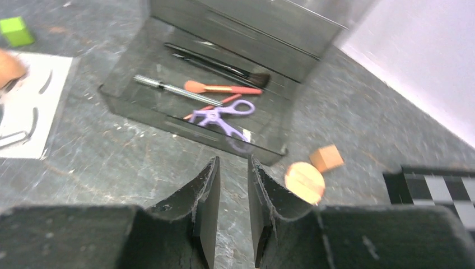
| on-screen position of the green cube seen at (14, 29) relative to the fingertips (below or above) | Above |
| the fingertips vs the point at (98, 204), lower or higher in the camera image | Higher |
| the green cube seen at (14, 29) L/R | Left |
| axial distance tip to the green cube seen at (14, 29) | 22.8 centimetres |
